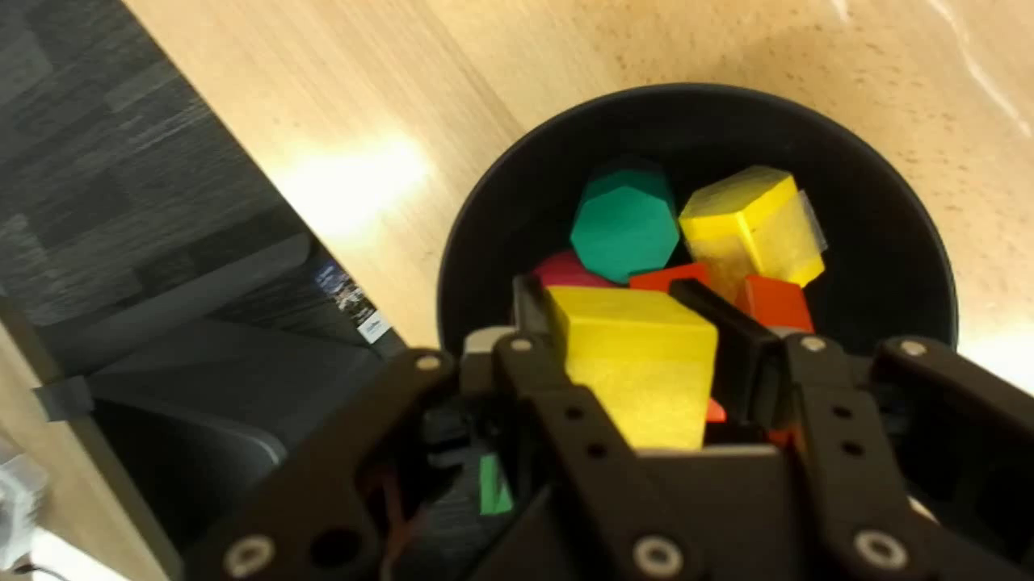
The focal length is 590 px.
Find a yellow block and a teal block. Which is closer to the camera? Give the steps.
Yellow block: pixel (639, 372), depth ≈ 14.4 cm
Teal block: pixel (626, 234), depth ≈ 22.4 cm
Depths: 14.4 < 22.4
Closer: yellow block
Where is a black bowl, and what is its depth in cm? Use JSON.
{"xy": [703, 99], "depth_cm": 18.0}
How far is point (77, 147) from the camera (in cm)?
152.9
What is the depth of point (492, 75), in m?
0.262
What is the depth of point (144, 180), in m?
1.495
